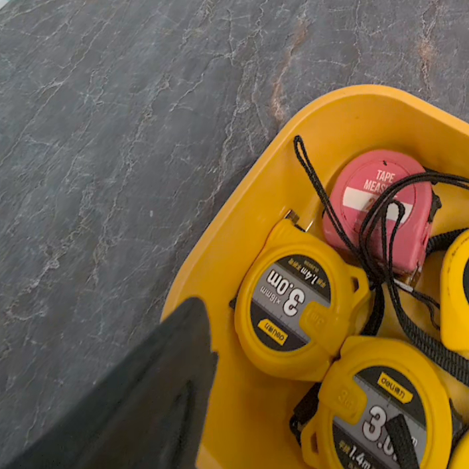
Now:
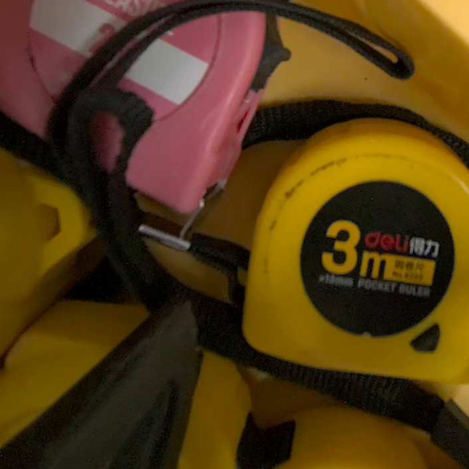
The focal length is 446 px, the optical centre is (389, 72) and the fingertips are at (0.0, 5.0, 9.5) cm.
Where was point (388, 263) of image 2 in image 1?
out of view
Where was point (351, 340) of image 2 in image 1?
out of view
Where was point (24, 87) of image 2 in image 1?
[343, 228]
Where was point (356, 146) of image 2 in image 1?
out of view
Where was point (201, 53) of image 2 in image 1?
[409, 201]
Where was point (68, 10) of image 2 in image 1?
[356, 195]
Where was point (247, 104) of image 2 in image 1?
[427, 226]
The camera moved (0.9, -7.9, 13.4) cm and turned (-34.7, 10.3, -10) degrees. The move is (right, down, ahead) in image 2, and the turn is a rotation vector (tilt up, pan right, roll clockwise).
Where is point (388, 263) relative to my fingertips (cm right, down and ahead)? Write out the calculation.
Same point in image 1: out of view, so can't triangulate
Depth ~ 9.9 cm
Right of the camera ~ 0.0 cm
Down from the camera ~ 4.0 cm
From the fingertips = (right, down, depth) - fingertips = (0.0, 4.0, 9.9) - (0.0, 5.0, 9.5) = (0.0, -1.0, 0.4) cm
Is that point where the fingertips would close? maybe
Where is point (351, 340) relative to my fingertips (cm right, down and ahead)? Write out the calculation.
Same point in image 1: out of view, so can't triangulate
Depth ~ 10.0 cm
Right of the camera ~ -0.8 cm
Down from the camera ~ 5.6 cm
From the fingertips = (right, down, depth) - fingertips = (-0.8, 5.6, 10.0) - (0.0, 5.0, 9.5) = (-0.8, 0.6, 0.5) cm
Is that point where the fingertips would close? yes
